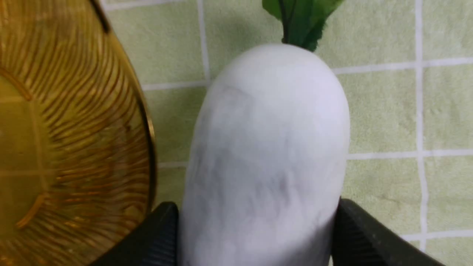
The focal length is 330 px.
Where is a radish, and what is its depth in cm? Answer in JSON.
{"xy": [265, 176], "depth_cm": 9.9}
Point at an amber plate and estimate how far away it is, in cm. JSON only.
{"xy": [78, 157], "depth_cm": 18.0}
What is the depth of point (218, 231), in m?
0.10
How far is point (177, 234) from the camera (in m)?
0.11
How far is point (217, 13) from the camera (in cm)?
16.2
